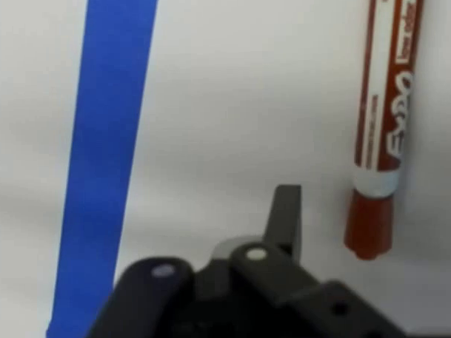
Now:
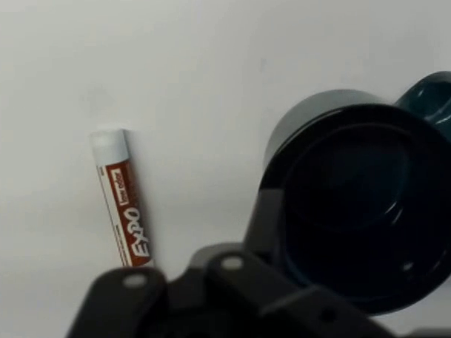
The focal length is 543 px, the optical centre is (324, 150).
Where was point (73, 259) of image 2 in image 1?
[275, 134]
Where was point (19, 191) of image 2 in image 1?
out of view
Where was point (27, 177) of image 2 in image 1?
out of view
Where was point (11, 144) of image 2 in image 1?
out of view
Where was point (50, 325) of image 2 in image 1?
[210, 226]
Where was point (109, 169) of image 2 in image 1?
out of view
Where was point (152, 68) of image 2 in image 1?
out of view
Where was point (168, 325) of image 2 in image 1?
on the gripper
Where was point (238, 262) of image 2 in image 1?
on the gripper
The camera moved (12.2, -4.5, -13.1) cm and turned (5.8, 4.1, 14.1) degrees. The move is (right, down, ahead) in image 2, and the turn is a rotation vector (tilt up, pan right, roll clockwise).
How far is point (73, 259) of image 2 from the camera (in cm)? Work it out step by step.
In image 1: (275, 134)
Lens distortion: small
With the camera's turn undone = (275, 134) rotated by (-5.8, -4.1, -14.1) degrees = (240, 206)
Shift in x = 240 - 73 = 167 px
Pixels from centre = 240 - 324 = -84 px
Depth = (focal length × move right - pixels from centre × move ahead) / shift = (543 × 12.2 - (-84) × (-13.1)) / 167 = (6624.6 - 1100.4) / 167 = 5524.2 / 167 = 33.1 cm
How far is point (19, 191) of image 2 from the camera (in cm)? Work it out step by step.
In image 1: out of view, so can't triangulate
Depth by eye ≈ 31.6 cm
